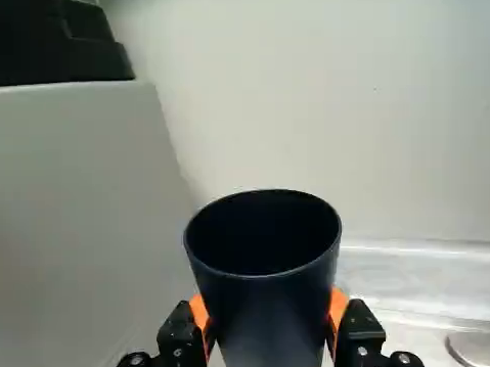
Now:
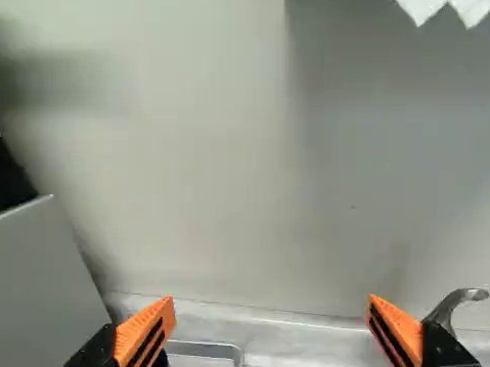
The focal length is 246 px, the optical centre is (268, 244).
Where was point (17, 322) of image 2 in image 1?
[123, 215]
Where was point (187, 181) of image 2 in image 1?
[293, 63]
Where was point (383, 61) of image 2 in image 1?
out of view
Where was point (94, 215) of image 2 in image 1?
[182, 130]
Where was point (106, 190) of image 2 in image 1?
[197, 94]
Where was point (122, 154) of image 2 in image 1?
[217, 40]
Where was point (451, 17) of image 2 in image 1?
out of view
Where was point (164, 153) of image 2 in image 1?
[268, 27]
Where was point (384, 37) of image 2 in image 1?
out of view
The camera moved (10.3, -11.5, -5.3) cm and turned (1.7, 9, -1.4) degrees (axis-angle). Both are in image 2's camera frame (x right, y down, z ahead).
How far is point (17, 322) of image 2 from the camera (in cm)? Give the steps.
In image 1: (123, 215)
Lens distortion: too large to triangulate
Estimated depth ~ 27.3 cm
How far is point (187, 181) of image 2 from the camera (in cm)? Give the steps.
In image 1: (293, 63)
Lens distortion: small
Corrected for the turn = (293, 63) rotated by (-1.7, -9, 1.4) degrees = (258, 75)
Parallax in y = 75 - 181 = -106 px
Pixels from centre = 75 - 244 = -169 px
Depth = (focal length * move down - pixels from centre * move ahead) / parallax = (246 * (-11.5) - (-169) * (-5.3)) / (-106) = (-2829 - 895.7) / (-106) = -3724.7 / (-106) = 35.1 cm
